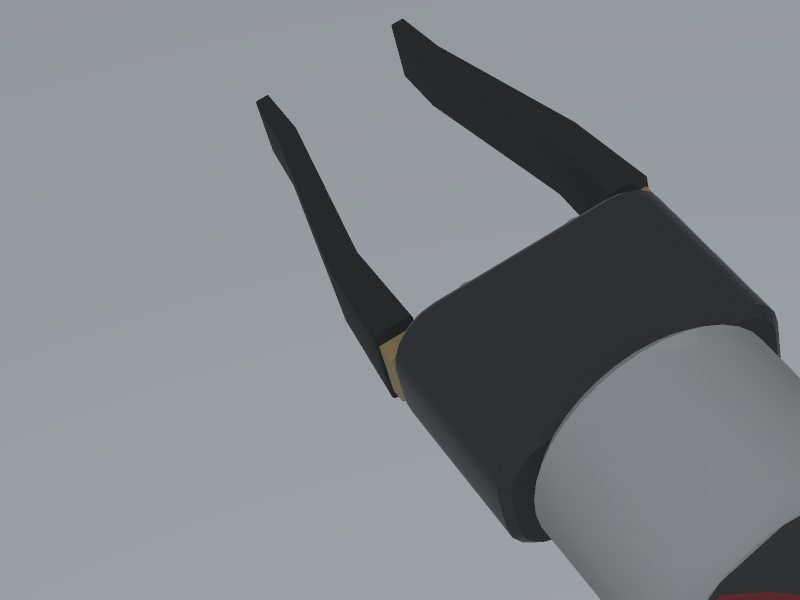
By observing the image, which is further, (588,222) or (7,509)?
(7,509)

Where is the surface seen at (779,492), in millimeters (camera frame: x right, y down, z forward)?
(86, 43, 469)

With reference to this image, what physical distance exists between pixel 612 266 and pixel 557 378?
3.7 cm

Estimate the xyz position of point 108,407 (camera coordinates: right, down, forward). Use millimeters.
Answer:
(-116, 43, 826)

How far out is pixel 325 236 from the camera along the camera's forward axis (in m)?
0.577

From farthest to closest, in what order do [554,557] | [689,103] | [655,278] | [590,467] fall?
[689,103]
[554,557]
[655,278]
[590,467]

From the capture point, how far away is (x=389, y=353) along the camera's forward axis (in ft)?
1.804

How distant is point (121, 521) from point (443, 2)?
296mm

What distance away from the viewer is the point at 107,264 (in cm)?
86.5

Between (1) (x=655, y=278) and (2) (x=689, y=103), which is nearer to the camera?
(1) (x=655, y=278)

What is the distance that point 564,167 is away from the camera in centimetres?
58.5

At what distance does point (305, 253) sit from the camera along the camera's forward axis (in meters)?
0.869

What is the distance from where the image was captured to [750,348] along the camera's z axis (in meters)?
0.507

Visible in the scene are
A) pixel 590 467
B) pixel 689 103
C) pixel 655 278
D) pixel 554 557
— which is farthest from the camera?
pixel 689 103

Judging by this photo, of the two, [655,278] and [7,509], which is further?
[7,509]

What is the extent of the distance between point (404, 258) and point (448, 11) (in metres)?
0.139

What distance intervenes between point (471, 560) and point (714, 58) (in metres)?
0.275

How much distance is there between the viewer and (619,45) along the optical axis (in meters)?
0.935

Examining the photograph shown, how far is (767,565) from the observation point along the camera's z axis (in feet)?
1.494

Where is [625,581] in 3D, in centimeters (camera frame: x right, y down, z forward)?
(5.3, 6.6, 48.8)

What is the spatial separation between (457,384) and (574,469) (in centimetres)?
4.3

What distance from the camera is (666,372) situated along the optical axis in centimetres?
49.6

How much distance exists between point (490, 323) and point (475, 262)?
336 millimetres
